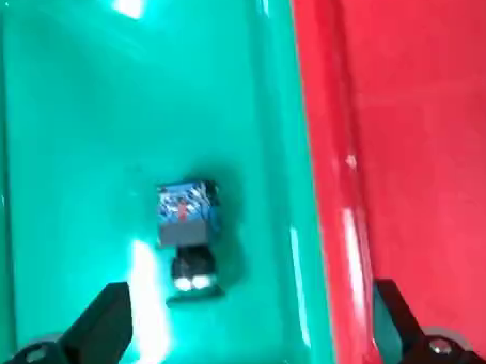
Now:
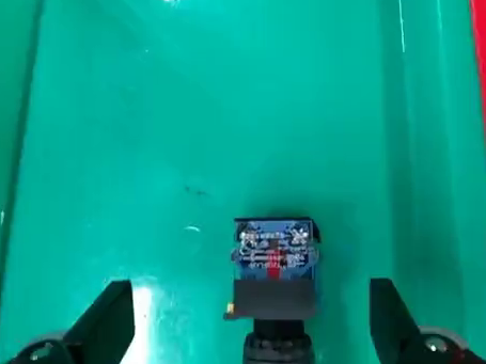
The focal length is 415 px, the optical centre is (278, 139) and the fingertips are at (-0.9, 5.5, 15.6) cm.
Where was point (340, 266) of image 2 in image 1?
[232, 205]
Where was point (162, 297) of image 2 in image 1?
[122, 242]
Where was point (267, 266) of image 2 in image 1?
[178, 214]
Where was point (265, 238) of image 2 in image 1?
[175, 196]
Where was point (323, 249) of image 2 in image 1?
[219, 196]
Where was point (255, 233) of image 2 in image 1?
[169, 194]
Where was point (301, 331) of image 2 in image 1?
[206, 250]
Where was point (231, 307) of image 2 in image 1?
[159, 242]
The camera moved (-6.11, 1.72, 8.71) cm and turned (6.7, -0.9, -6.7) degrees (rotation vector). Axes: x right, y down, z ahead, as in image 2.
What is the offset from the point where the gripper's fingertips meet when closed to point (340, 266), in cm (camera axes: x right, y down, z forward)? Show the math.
In image 1: (232, 205)
Lens distortion: small
Without the rotation = (232, 205) rotated by (-6.7, 0.9, 6.7) degrees = (227, 250)
Parallax in x = 227 - 340 = -113 px
Pixels from centre = 227 - 278 = -51 px
Depth = (focal length * move right - pixels from centre * move ahead) / parallax = (415 * (-6.11) - (-51) * 8.71) / (-113) = (-2535.65 - (-444.21)) / (-113) = -2091.44 / (-113) = 18.5 cm
Right of the camera = (x - centre x) * depth / focal length = (340 - 278) * 18.5 / 415 = 2.8 cm
Down from the camera = (y - centre y) * depth / focal length = (266 - 139) * 18.5 / 415 = 5.7 cm
From the fingertips = (right, down, depth) - fingertips = (2.8, 5.7, 18.5) - (-0.9, 5.5, 15.6) = (3.7, 0.2, 2.9) cm
Would the fingertips close on that exact spot? no
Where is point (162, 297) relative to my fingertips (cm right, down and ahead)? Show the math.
In image 1: (122, 242)
Lens distortion: small
Without the rotation = (122, 242) rotated by (-6.7, 0.9, 6.7) degrees = (110, 275)
Parallax in x = 110 - 162 = -52 px
Pixels from centre = 110 - 278 = -168 px
Depth = (focal length * move right - pixels from centre * move ahead) / parallax = (415 * (-6.11) - (-168) * 8.71) / (-52) = (-2535.65 - (-1463.28)) / (-52) = -1072.37 / (-52) = 20.6 cm
Right of the camera = (x - centre x) * depth / focal length = (162 - 278) * 20.6 / 415 = -5.8 cm
Down from the camera = (y - centre y) * depth / focal length = (297 - 139) * 20.6 / 415 = 7.8 cm
From the fingertips = (right, down, depth) - fingertips = (-5.8, 7.8, 20.6) - (-0.9, 5.5, 15.6) = (-4.9, 2.3, 5.0) cm
Would the fingertips close on that exact spot? no
